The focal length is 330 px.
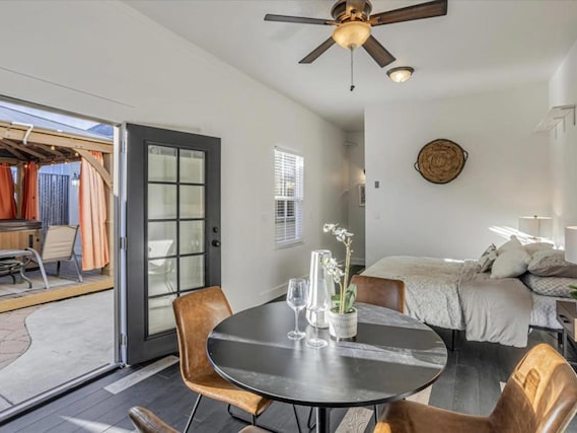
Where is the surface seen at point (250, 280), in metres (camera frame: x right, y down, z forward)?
(-0.47, 0.81, 4.25)

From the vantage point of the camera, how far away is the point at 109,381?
2.58 meters

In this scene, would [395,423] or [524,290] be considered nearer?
[395,423]

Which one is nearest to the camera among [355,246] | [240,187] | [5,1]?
[5,1]

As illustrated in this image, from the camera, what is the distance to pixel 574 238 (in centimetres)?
199

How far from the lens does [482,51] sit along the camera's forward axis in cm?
337

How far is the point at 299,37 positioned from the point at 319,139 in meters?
3.04

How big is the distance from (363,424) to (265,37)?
3.23m

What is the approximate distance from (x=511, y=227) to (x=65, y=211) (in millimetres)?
9020

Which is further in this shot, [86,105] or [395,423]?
[86,105]

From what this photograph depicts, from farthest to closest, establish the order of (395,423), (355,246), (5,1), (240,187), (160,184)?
(355,246)
(240,187)
(160,184)
(5,1)
(395,423)

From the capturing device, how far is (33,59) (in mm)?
2258

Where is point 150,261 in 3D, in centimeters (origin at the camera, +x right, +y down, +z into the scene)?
(-120, 39, 296)

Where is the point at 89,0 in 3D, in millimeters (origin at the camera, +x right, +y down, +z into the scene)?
(-1459, -1590, 2513)

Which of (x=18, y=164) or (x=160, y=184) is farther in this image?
(x=18, y=164)

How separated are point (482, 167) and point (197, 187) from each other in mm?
3974

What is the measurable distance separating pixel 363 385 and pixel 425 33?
3.14m

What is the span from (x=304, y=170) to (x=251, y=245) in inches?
74.4

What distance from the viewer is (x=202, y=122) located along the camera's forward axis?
3.51 metres

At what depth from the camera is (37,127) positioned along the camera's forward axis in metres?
4.65

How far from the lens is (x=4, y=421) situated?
82.8 inches

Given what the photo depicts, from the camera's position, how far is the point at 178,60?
3221 millimetres

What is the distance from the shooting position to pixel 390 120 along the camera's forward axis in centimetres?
525
